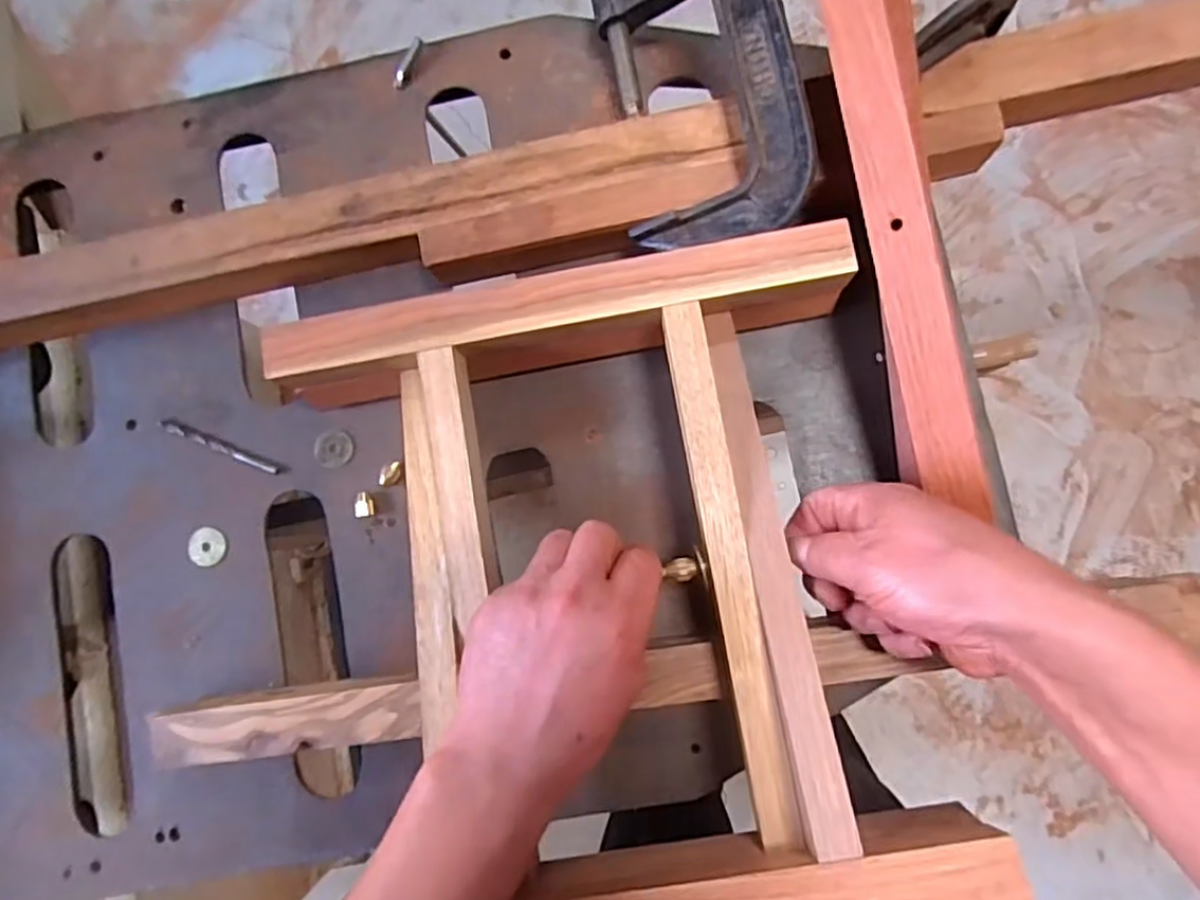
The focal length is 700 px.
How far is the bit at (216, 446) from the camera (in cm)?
45.3
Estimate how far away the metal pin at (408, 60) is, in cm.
46.9
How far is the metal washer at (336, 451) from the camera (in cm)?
45.1
